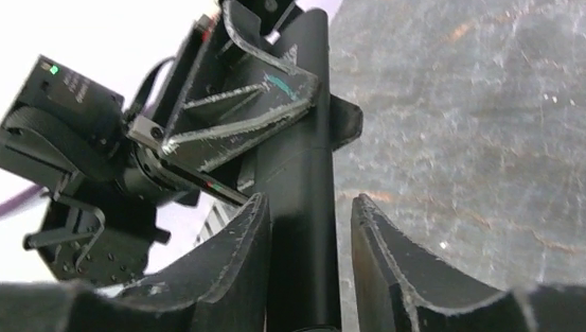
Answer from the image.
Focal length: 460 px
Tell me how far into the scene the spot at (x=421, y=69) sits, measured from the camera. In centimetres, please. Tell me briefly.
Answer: The distance between the lens and the spot at (x=421, y=69) is 44.1 centimeters.
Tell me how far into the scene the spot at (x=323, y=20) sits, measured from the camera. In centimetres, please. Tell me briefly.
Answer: The distance between the lens and the spot at (x=323, y=20) is 21.0 centimeters.
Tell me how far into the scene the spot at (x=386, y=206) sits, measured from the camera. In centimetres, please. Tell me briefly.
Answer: The distance between the lens and the spot at (x=386, y=206) is 41.7 centimeters.
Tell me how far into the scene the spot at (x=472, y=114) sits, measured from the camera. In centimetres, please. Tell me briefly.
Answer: The distance between the lens and the spot at (x=472, y=114) is 36.6 centimeters.
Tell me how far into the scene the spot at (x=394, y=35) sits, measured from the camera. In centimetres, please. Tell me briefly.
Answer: The distance between the lens and the spot at (x=394, y=35) is 49.9 centimeters.
